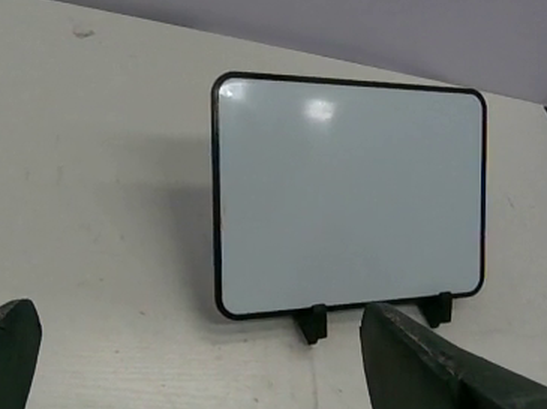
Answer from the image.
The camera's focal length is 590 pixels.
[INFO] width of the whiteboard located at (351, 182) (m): 0.21
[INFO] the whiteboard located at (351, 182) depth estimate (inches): 21
